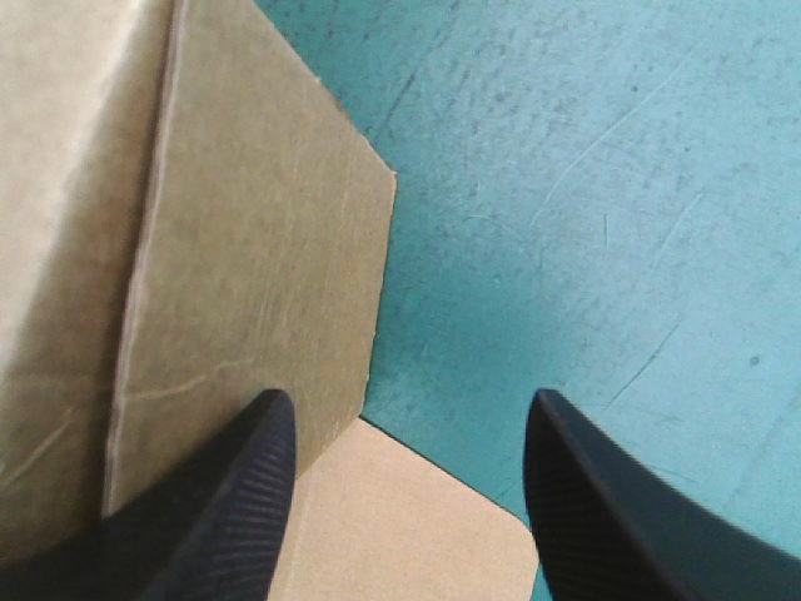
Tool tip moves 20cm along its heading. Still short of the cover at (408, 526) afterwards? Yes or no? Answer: no
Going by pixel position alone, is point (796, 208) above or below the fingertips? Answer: Point (796, 208) appears above the fingertips in the picture.
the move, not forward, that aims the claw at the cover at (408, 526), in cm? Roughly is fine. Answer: Move 0cm to the right and 12cm down.
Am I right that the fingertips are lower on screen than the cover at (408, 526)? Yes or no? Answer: No.
